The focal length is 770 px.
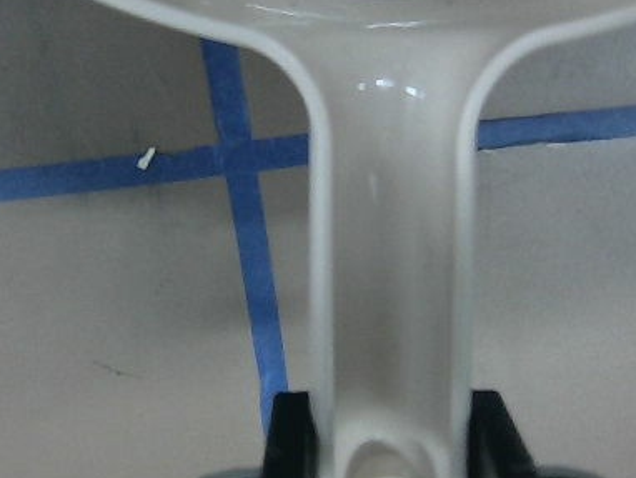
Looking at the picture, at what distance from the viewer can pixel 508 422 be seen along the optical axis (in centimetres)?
13.5

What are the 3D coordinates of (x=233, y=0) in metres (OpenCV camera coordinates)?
(-0.019, -0.054, 0.176)

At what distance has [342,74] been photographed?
0.518 feet

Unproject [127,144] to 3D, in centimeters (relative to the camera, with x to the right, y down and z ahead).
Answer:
(-5.8, -2.9, 23.6)

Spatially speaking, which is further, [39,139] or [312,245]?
[39,139]

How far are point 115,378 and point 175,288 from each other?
38 millimetres

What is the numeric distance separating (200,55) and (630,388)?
0.608 feet

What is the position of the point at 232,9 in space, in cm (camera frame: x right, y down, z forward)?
(-1.8, -4.9, 16.8)

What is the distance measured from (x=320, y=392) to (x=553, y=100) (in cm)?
13.9

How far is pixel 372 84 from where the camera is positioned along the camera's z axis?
15.8cm

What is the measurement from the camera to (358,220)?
0.517 ft

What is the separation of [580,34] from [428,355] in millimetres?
70

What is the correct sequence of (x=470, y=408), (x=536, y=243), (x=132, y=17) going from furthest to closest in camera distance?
(x=536, y=243)
(x=132, y=17)
(x=470, y=408)

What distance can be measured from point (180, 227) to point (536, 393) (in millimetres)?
136

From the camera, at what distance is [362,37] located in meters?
0.160

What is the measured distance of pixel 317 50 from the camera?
0.518 feet

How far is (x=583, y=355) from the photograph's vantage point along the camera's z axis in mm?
266

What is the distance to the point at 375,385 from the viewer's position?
15.9cm

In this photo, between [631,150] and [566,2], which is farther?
[631,150]

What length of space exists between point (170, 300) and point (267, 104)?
0.071 meters

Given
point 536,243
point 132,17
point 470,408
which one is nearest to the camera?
point 470,408

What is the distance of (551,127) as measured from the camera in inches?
9.56

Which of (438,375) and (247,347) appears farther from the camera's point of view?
(247,347)
